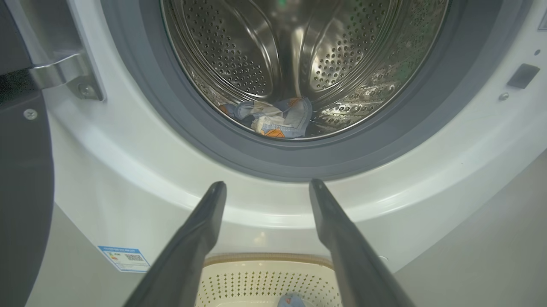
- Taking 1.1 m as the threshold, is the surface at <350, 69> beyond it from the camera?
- no
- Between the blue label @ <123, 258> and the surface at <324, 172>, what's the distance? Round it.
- 0.37 m
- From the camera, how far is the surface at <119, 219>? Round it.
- 0.28 m
